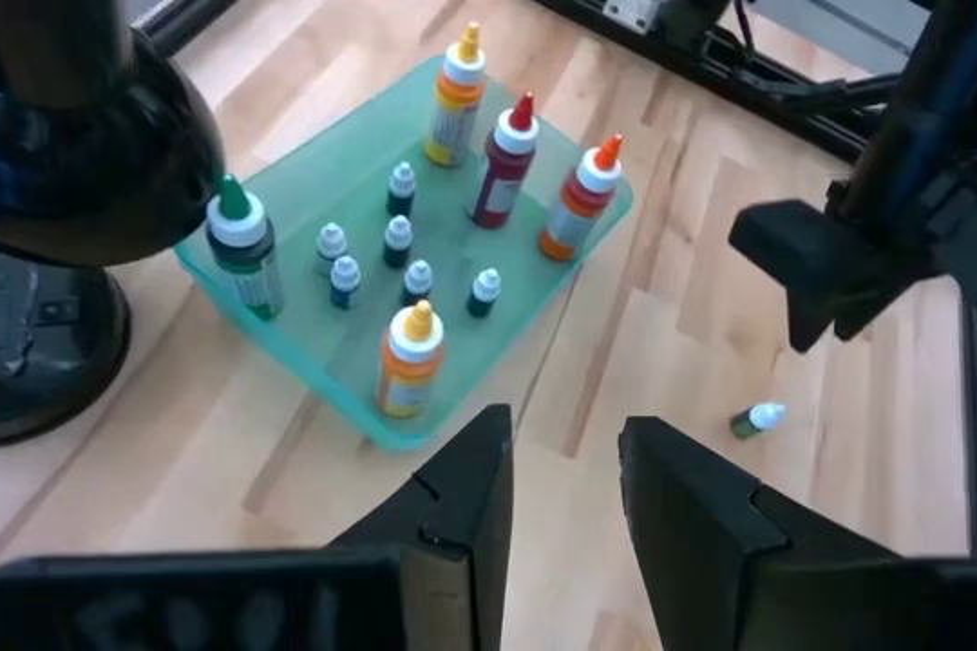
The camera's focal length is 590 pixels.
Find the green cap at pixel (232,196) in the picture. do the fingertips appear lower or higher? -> Lower.
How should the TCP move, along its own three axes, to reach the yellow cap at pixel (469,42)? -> Left by 4.5 cm, up by 10.4 cm and forward by 33.3 cm.
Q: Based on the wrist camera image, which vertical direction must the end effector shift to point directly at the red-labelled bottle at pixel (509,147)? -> Up.
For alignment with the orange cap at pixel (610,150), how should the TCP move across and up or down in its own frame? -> Right by 4.7 cm and up by 3.6 cm.
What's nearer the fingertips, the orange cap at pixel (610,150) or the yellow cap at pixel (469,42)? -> The orange cap.
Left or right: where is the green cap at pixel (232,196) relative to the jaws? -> Left.
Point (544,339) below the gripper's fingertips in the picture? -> No.
